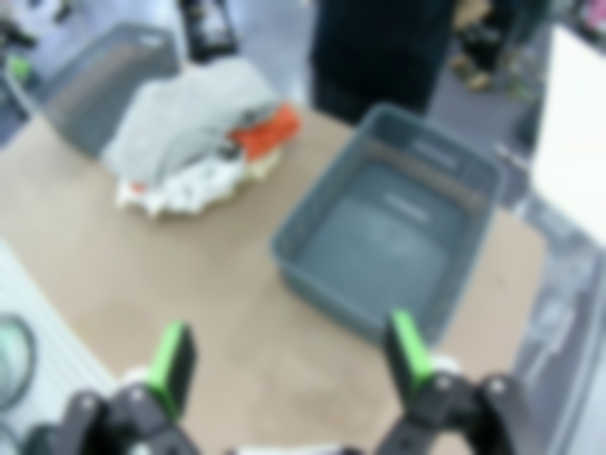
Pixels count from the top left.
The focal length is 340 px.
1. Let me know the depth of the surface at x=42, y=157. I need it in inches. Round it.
24
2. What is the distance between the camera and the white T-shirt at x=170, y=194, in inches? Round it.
19
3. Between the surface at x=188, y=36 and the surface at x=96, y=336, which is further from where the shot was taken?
surface at x=188, y=36
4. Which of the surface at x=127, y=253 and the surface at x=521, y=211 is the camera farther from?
surface at x=521, y=211
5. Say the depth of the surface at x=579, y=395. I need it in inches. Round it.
45
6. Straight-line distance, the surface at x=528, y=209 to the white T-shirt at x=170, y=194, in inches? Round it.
67
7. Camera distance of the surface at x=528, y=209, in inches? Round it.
60
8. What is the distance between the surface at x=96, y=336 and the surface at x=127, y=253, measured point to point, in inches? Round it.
6
